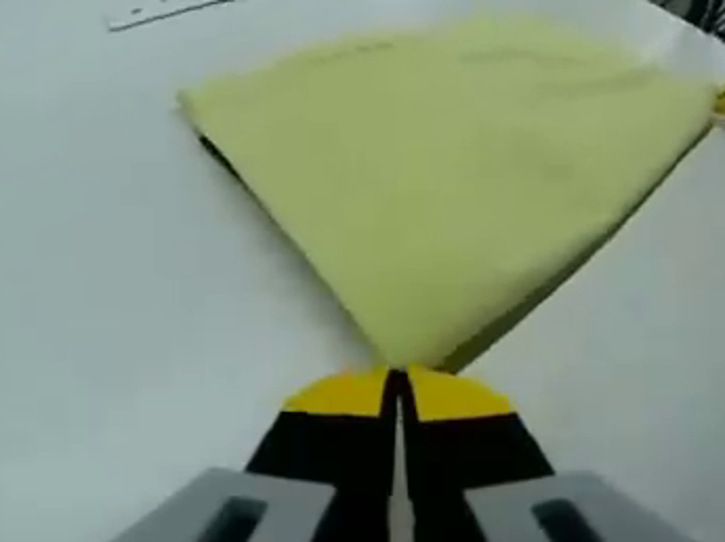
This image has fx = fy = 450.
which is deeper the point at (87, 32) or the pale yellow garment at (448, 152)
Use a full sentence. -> Of the two, the point at (87, 32) and the pale yellow garment at (448, 152), the farther is the point at (87, 32).
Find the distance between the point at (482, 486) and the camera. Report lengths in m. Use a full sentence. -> The distance from the camera to the point at (482, 486) is 0.072 m.
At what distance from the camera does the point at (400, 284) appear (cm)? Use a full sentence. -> The estimated depth of the point at (400, 284) from the camera is 16.4 cm.
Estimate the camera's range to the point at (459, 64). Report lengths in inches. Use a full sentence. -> The camera sees the point at (459, 64) at a depth of 10.8 in.
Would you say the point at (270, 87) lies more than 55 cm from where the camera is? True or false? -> False
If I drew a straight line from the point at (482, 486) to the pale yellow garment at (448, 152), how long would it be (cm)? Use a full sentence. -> In the real scene, the point at (482, 486) and the pale yellow garment at (448, 152) are separated by 17.4 cm, point to point.
